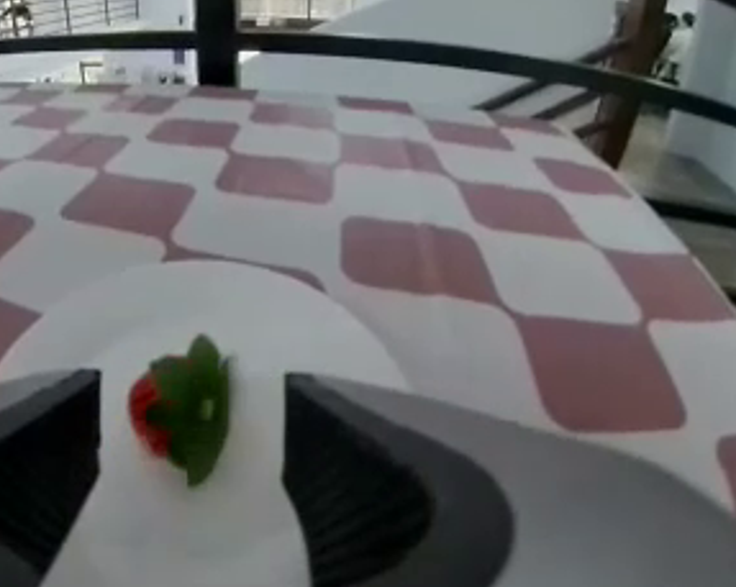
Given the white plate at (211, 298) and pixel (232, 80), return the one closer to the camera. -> The white plate at (211, 298).
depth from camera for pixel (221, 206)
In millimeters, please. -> 228 millimeters.
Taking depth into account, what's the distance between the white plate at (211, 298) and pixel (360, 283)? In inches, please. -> 3.0 inches.
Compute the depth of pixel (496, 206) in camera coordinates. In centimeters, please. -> 29.0 centimeters.
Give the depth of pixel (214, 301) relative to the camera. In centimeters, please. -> 16.5 centimeters.
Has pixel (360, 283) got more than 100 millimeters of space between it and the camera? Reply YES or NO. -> YES.
